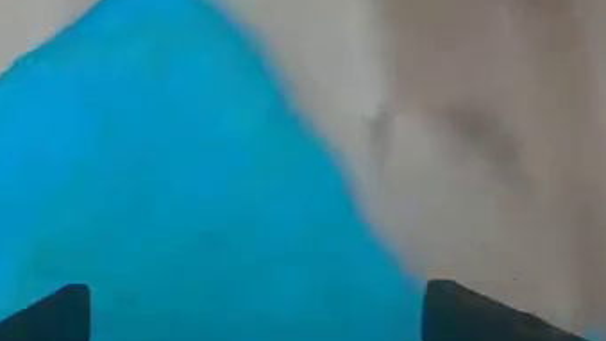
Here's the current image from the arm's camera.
[INFO] farther object (point 83,311 | point 238,311): point 238,311
[INFO] measured depth of point 603,211: 160 millimetres
[INFO] sensor-to-point 388,29 distance: 167 millimetres
[INFO] point 145,240 z-depth: 149 millimetres
[INFO] point 218,2 to point 59,56 dist: 48 millimetres
